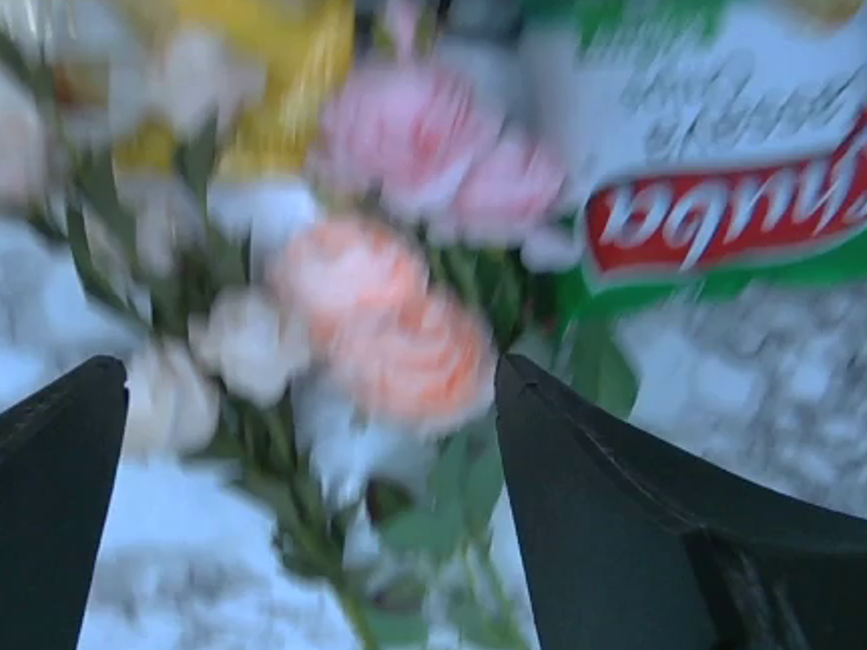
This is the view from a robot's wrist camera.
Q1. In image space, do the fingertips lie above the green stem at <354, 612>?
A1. Yes.

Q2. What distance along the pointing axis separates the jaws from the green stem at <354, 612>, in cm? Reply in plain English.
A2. Looking down the gripper's axis, the fingertips are behind the green stem at <354, 612> by 3.3 cm.

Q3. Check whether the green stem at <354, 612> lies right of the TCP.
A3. yes

